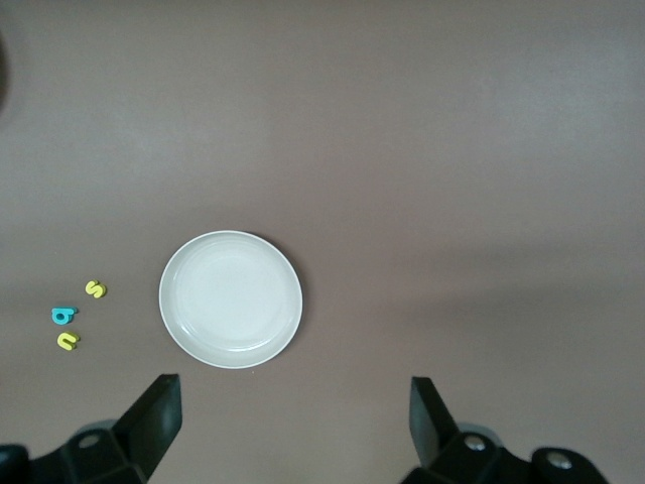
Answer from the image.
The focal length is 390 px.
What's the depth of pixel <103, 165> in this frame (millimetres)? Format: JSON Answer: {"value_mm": 532}
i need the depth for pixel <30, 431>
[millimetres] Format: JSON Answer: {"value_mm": 600}
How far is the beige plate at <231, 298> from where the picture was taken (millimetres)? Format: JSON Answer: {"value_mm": 557}
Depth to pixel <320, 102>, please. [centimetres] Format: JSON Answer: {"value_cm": 51.4}
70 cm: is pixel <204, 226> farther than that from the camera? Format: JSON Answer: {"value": false}
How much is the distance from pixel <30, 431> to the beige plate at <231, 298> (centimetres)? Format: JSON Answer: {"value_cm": 38.8}
